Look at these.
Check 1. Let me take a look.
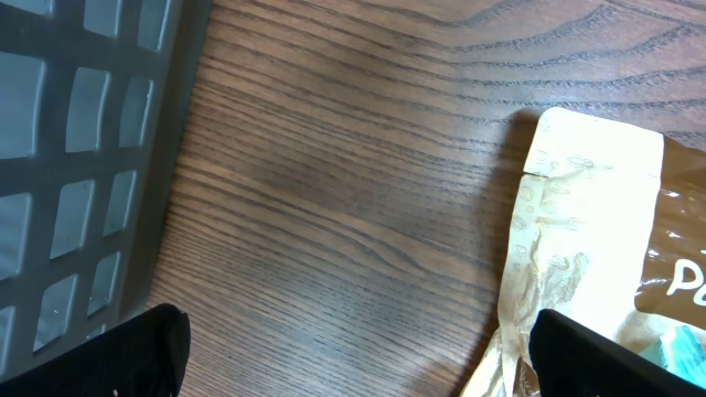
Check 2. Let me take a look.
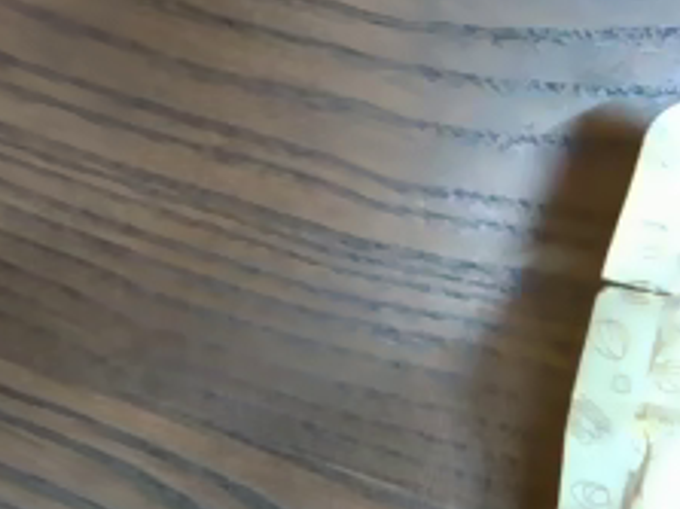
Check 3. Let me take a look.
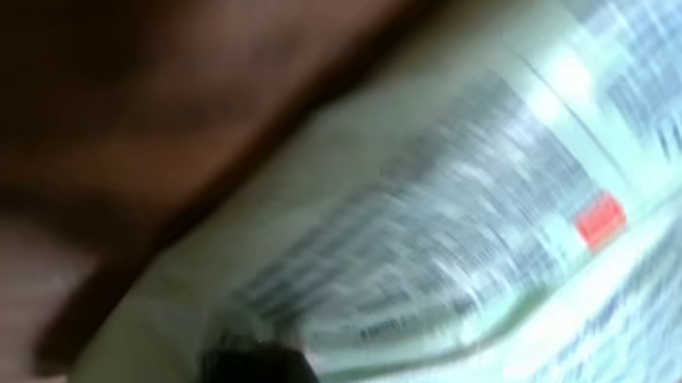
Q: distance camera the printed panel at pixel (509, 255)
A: 104 millimeters.
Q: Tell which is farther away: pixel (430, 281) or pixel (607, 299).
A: Pixel (607, 299).
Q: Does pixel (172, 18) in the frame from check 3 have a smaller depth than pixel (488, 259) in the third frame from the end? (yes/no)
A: Yes.
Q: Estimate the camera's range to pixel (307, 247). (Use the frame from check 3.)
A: 87 millimeters.
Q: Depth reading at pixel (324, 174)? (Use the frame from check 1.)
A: 178 millimeters.
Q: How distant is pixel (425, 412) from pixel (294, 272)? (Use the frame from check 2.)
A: 33 millimeters.
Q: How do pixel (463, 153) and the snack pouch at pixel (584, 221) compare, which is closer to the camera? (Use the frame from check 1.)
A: The snack pouch at pixel (584, 221).
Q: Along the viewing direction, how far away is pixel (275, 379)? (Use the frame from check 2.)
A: 173 millimeters.
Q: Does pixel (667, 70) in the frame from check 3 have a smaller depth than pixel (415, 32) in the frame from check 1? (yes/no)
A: Yes.
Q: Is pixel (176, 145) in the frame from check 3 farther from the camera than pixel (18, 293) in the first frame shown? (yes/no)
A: No.
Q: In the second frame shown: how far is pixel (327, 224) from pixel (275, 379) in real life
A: 28 millimeters.
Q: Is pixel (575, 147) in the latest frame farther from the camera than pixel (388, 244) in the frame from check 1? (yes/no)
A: No.
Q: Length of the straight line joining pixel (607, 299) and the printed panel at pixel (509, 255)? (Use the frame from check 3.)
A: 28 millimeters.
